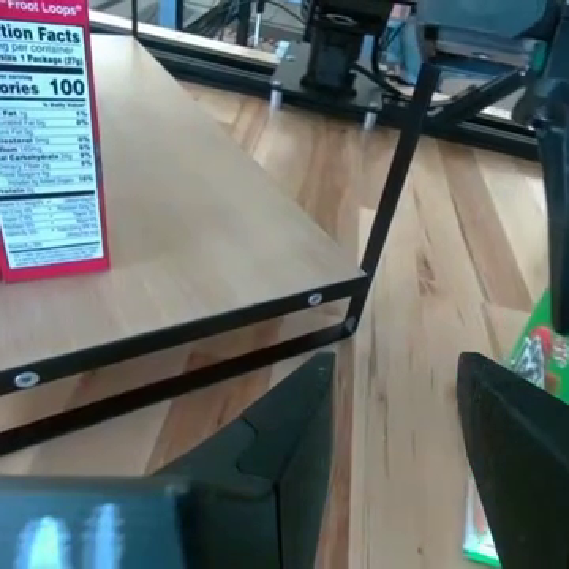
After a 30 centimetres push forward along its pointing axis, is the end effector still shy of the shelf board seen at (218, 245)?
no
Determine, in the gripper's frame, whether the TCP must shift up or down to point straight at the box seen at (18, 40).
up
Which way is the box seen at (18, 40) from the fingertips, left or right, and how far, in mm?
121 millimetres left
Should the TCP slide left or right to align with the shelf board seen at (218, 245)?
left
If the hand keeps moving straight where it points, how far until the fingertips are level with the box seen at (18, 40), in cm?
~8.5 centimetres
